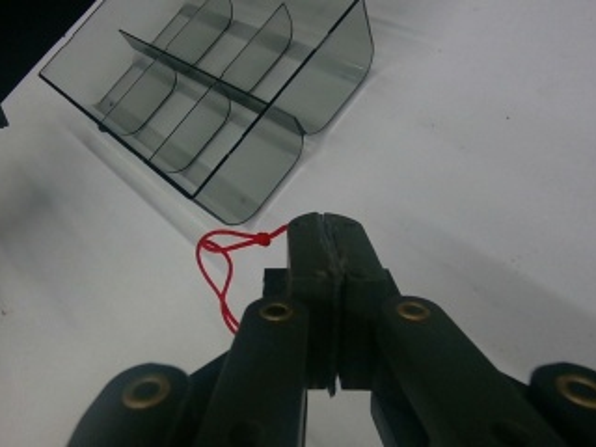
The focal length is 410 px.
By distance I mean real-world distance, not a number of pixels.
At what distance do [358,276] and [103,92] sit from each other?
0.28 m

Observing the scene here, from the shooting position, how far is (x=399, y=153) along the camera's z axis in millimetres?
193

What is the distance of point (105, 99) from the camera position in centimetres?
29.1

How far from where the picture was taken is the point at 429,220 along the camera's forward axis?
0.18 m

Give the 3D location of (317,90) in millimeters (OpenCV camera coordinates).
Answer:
(9, -63, 190)

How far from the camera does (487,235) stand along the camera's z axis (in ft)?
0.54

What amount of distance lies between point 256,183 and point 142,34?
0.587 feet

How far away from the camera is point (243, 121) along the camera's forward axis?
231 mm

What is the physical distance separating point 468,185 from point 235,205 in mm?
104

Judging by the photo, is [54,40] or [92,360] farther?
[54,40]

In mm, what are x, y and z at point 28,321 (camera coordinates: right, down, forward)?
(-162, 59, 237)

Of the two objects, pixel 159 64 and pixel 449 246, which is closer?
pixel 449 246

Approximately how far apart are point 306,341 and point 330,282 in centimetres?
1.7

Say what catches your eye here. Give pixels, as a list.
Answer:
- string [224, 259]

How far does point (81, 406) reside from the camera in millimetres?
201

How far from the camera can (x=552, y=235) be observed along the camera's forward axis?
15.7cm

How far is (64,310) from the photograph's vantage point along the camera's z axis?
231 mm
